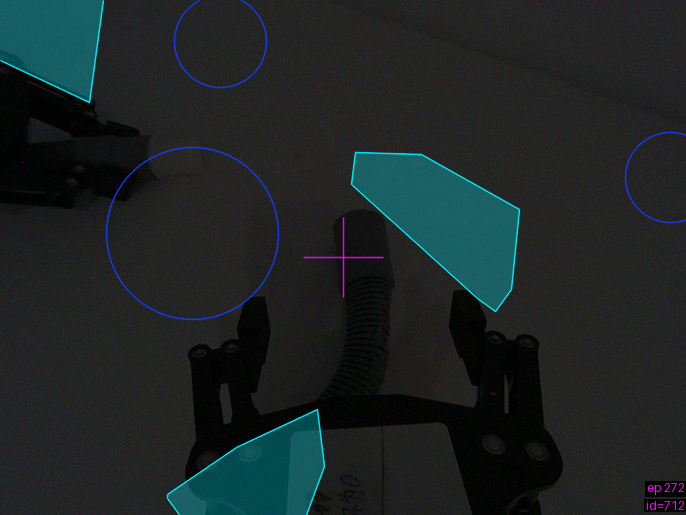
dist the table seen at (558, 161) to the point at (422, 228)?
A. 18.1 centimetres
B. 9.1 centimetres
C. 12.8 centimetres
B.
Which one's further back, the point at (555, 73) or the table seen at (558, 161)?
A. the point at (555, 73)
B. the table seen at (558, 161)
A.
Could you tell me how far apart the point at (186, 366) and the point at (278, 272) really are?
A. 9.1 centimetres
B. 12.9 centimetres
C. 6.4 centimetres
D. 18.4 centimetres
C.
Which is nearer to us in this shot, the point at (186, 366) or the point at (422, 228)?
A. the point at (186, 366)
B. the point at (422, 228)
A.
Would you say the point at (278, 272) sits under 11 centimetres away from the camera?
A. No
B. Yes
A.
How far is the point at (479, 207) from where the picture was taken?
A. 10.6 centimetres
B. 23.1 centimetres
B.
